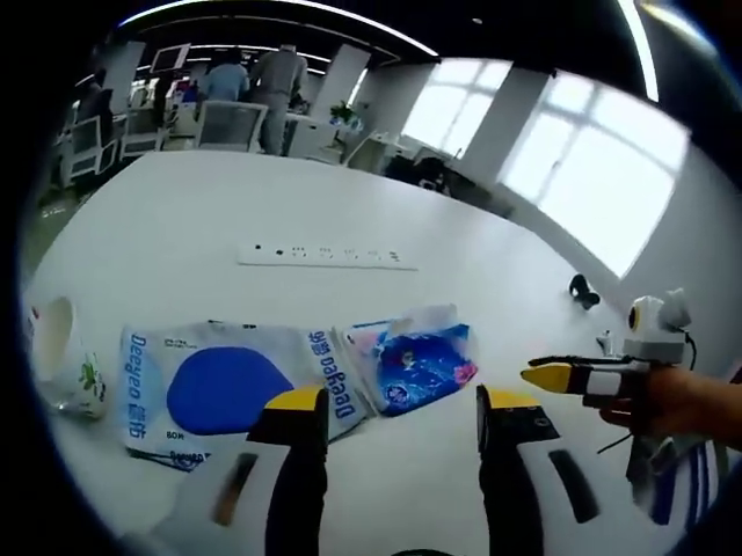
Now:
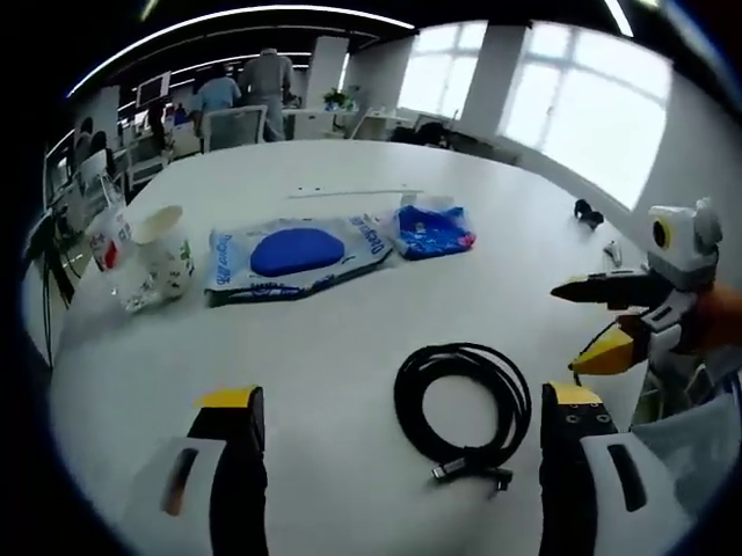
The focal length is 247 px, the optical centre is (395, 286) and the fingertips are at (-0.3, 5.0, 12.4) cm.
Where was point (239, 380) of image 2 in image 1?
out of view
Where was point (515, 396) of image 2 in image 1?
out of view
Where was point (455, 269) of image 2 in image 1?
[444, 428]
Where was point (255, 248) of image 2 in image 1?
[174, 379]
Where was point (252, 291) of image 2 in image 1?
[172, 459]
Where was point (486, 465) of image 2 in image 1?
out of view
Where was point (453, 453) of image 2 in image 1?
out of view
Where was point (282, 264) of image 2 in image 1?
[209, 422]
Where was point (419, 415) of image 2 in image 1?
out of view
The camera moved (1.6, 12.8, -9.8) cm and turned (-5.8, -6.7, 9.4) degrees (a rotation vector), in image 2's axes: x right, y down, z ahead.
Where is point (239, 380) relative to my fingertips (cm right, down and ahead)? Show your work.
In image 1: out of view, so can't triangulate
Depth by eye ≈ 15.4 cm
Right of the camera ≈ -12.2 cm
Down from the camera ≈ 7.3 cm
Offset = (right, down, depth) - fingertips = (-12.2, 7.3, 15.4) - (-0.3, 5.0, 12.4) = (-11.9, 2.3, 3.0) cm
Would closing now pinch that exact spot? no
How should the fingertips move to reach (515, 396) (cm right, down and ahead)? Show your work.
In image 1: out of view, so can't triangulate
Depth by eye ≈ 18.2 cm
Right of the camera ≈ 10.5 cm
Down from the camera ≈ 9.6 cm
Offset = (right, down, depth) - fingertips = (10.5, 9.6, 18.2) - (-0.3, 5.0, 12.4) = (10.8, 4.6, 5.8) cm
Would closing now pinch that exact spot? no
